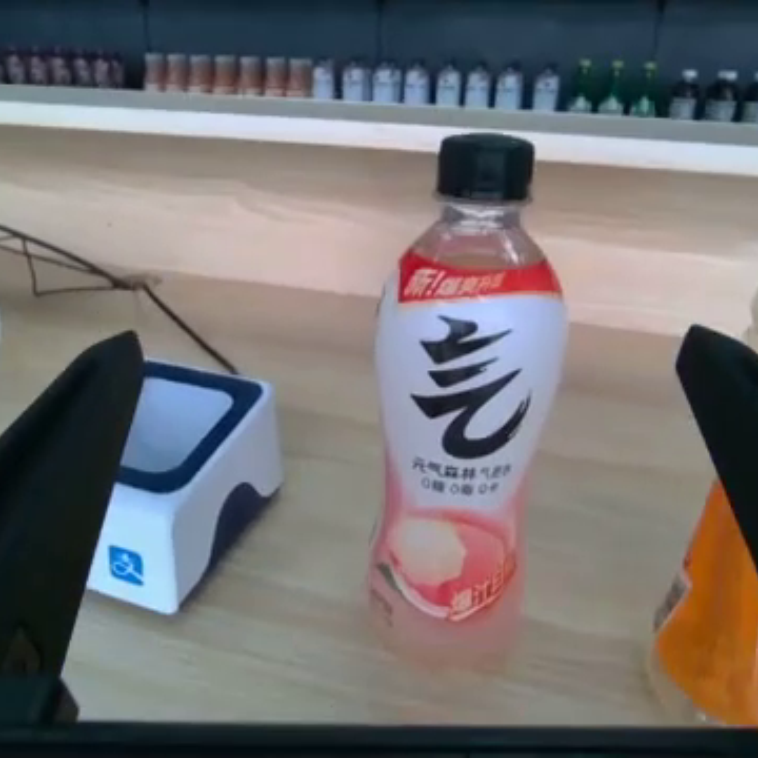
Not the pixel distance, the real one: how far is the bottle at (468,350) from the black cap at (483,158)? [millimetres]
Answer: 57
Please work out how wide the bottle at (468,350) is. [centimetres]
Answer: 5.6
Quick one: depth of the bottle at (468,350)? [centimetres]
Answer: 20.9
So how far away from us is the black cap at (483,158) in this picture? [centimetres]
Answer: 20.3
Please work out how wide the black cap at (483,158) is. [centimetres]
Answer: 2.0
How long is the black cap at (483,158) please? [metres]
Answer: 0.028
